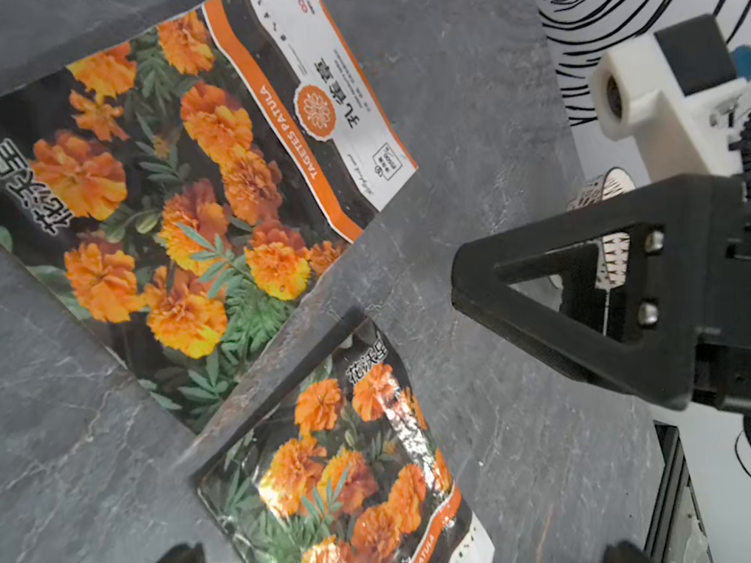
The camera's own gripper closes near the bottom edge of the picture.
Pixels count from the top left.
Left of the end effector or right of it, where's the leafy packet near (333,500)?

Left.

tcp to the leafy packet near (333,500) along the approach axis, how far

Approx. 0.091 m.

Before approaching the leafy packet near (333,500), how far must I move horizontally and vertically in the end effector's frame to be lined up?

Left 0.029 m, down 0.094 m.

